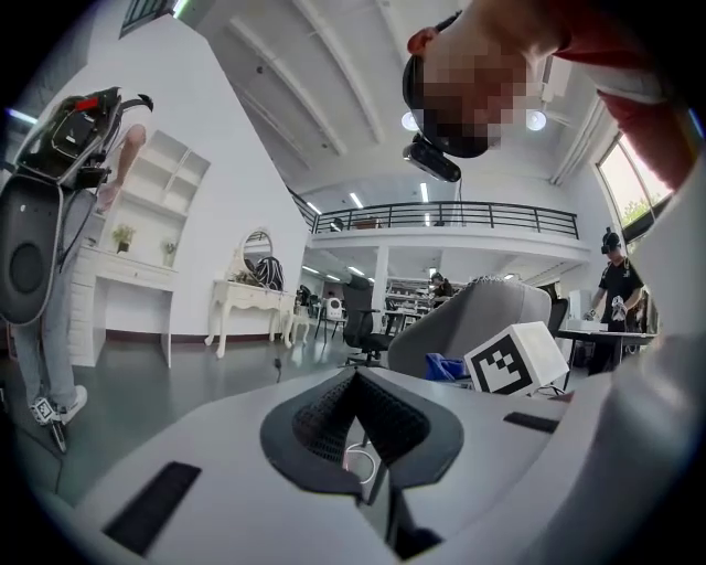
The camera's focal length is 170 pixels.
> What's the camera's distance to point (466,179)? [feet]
12.9
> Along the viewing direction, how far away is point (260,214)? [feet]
6.9
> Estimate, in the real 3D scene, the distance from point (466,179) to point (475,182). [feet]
1.0
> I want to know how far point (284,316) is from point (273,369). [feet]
3.8
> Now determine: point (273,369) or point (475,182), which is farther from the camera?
point (475,182)
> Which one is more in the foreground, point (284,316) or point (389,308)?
point (284,316)
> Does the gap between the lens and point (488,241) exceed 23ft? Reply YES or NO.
NO
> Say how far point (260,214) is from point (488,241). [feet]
14.9
